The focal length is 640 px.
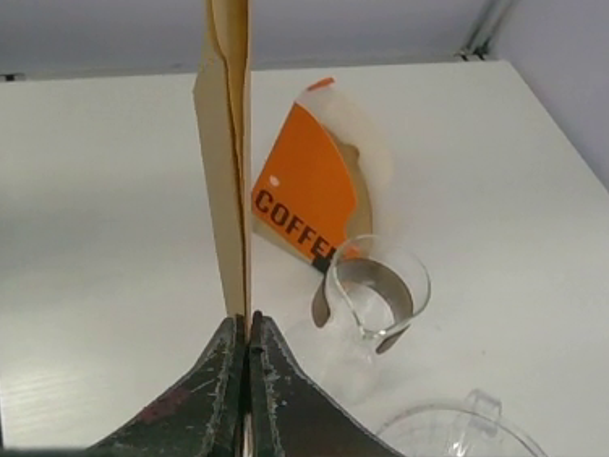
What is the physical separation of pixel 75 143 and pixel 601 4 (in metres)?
0.632

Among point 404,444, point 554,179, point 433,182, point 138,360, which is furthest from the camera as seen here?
point 554,179

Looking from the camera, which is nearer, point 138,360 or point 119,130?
point 138,360

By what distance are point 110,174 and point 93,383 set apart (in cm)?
21.6

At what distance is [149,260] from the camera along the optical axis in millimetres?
562

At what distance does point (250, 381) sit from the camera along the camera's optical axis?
10.5 centimetres

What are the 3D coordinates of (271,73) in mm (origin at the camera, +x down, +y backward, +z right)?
(-186, -767, -41)

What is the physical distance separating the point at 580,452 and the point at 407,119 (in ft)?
1.351

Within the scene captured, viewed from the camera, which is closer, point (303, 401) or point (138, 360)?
point (303, 401)

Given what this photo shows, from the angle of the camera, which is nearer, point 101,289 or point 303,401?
point 303,401

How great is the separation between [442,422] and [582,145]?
0.629 meters

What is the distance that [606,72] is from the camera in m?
0.789

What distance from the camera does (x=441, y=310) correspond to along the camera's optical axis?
0.617 metres

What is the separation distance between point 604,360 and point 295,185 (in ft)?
1.149

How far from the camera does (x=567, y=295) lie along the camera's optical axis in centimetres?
67.2

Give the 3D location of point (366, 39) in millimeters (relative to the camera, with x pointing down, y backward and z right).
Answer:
(-260, -889, 85)

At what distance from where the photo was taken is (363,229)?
0.573m

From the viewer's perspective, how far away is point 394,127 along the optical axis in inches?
30.07

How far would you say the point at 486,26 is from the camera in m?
0.936

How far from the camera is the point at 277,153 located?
0.565m

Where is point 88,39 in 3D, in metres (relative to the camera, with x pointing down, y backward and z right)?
(-0.219, -0.725, -0.251)

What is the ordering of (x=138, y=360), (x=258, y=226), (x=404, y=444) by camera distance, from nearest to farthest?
(x=404, y=444) < (x=138, y=360) < (x=258, y=226)

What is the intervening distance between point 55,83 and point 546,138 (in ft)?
1.961
